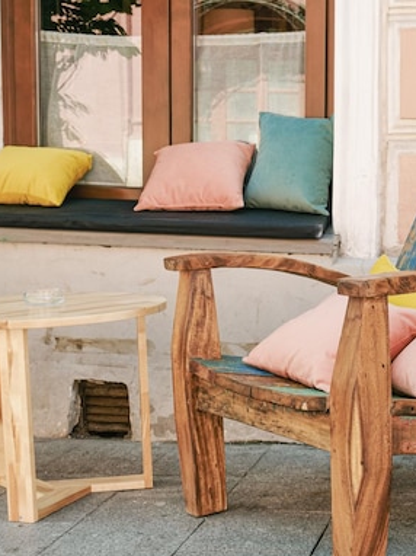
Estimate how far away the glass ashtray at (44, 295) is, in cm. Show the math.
Opposite edges: (24, 298), (65, 295)
Real size ≈ 13.1 cm
Apparent size = √((65 − 24)² + (298 − 295)²) = 41 px
Focal length ≈ 1260 px
Depth = focal length × real size ÷ apparent size = 1260 × 13.1 ÷ 41 = 402.6 cm
